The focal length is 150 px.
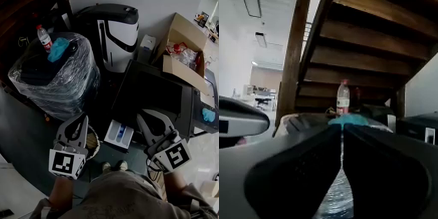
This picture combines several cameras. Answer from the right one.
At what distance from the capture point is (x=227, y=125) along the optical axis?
0.209 m

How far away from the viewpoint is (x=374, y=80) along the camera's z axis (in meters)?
1.664

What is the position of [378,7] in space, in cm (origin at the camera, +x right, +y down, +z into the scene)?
(33.6, -66.6, 81.9)

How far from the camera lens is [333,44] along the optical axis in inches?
47.68

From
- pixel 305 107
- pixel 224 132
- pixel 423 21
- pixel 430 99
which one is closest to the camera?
pixel 224 132

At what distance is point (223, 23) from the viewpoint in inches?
80.36

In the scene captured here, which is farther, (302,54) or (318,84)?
(318,84)

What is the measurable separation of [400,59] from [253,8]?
2.131 meters

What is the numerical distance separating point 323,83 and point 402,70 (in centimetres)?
87.2

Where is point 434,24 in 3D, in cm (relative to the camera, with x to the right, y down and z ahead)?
(96.7, -69.8, 101.9)

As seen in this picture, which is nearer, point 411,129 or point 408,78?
point 411,129

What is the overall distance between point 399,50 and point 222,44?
2819mm

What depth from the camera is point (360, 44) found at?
42.11 inches

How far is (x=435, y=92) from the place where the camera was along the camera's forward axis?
137.6 cm

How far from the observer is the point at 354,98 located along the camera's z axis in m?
1.555

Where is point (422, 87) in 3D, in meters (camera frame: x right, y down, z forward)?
(1.046, -0.184, 1.526)

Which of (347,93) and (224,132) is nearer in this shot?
(224,132)

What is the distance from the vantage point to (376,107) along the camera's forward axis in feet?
5.482

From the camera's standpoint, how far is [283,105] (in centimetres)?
145.1

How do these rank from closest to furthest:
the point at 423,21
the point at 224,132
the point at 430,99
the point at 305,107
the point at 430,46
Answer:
the point at 224,132, the point at 423,21, the point at 430,46, the point at 430,99, the point at 305,107

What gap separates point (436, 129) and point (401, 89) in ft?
3.388

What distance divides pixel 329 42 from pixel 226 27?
2289mm

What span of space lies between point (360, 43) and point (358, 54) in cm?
25.1
